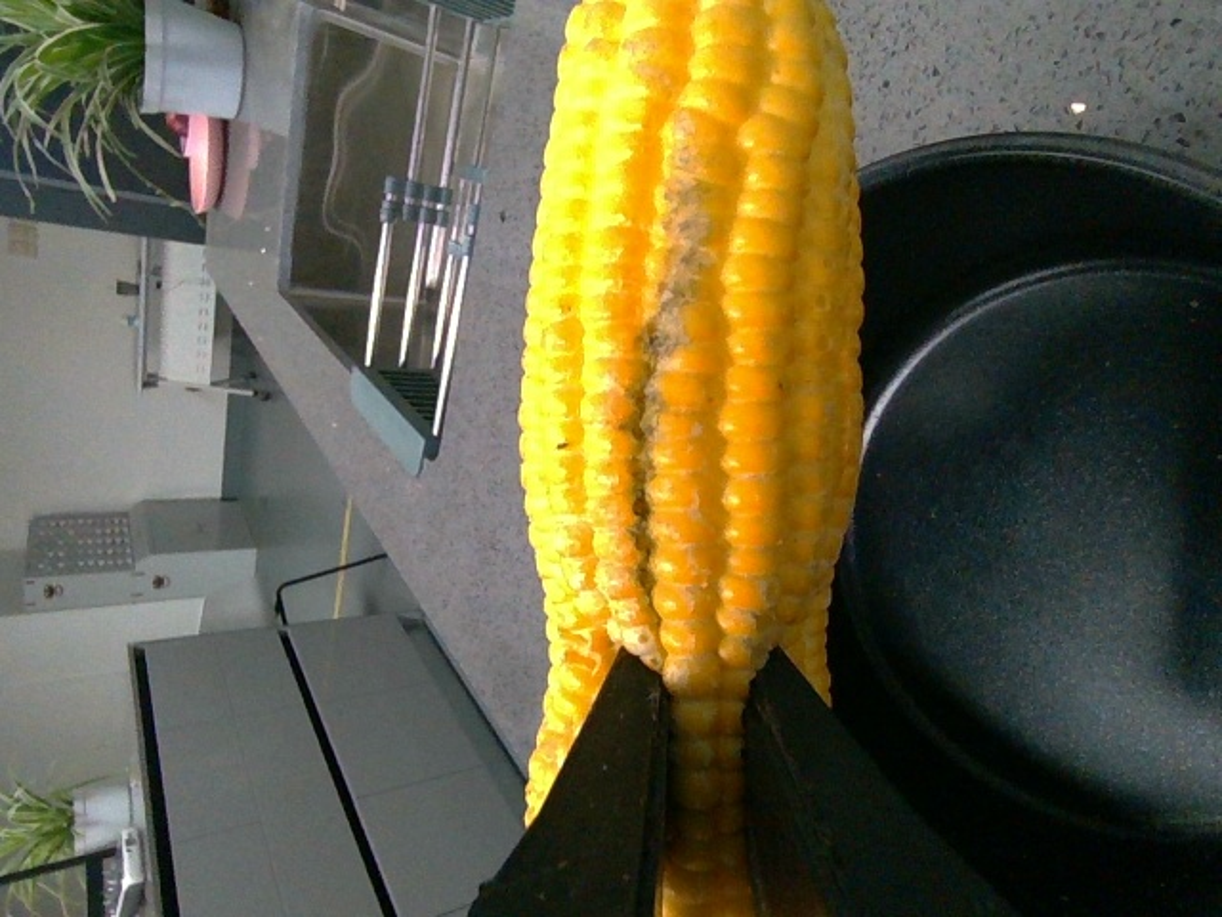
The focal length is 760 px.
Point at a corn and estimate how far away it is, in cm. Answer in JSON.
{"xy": [690, 419], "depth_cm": 8.3}
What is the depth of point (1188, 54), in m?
0.180
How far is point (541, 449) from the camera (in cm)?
9.2
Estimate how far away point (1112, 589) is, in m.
0.186
